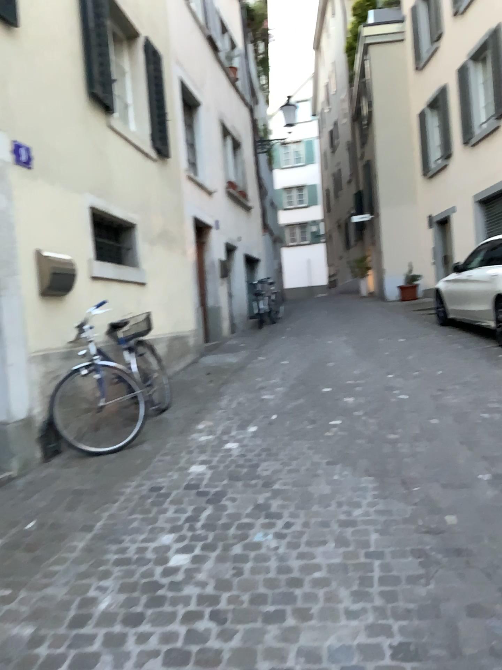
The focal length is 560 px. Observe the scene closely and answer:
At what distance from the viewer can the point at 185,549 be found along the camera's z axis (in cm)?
258

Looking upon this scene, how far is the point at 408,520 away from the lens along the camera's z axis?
2.69 meters

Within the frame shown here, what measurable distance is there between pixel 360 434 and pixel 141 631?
7.69ft

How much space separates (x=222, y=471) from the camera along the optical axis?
138 inches

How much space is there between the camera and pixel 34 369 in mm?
3916

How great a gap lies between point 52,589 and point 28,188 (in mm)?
2720

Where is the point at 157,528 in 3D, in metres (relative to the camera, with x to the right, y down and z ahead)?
(-0.47, 1.01, 2.81)

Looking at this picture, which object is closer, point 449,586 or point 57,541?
point 449,586

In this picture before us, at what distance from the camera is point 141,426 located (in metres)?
4.45

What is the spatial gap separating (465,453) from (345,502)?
1054mm

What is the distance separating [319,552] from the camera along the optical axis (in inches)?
97.1

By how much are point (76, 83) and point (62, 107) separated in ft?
1.08

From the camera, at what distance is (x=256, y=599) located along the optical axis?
7.10ft

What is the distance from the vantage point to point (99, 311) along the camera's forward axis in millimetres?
4539

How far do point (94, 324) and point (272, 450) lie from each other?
1733mm

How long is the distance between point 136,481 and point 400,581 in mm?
1772

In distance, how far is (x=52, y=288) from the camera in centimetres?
408

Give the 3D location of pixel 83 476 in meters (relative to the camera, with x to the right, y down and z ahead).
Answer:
(-1.06, 0.94, 3.56)

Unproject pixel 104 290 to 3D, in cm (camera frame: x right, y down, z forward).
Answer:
(-129, -33, 496)
